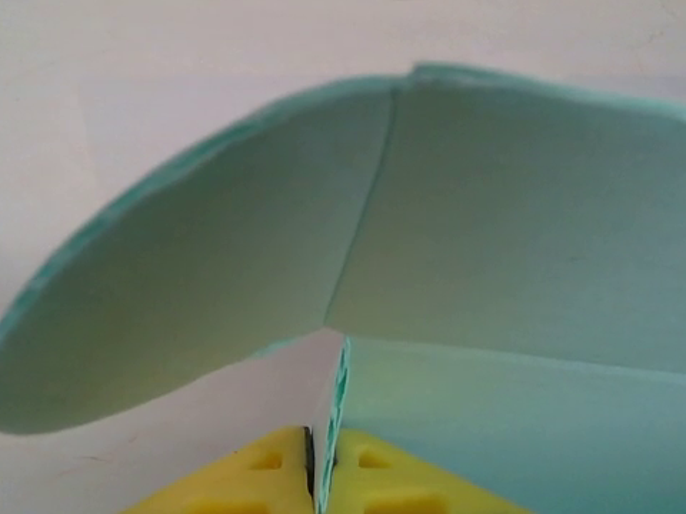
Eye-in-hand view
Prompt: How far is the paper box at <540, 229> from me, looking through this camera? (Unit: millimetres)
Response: It's about 71mm away.

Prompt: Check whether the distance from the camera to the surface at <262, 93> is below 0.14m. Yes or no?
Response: No.

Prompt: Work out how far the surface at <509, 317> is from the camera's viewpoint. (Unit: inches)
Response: The camera is 3.4in from the surface at <509, 317>.

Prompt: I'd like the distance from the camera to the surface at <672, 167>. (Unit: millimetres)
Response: Roughly 65mm.

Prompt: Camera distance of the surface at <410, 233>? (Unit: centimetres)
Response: Estimated at 6.9cm.

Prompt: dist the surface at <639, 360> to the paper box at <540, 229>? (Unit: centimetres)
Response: Somewhere around 4.5cm.

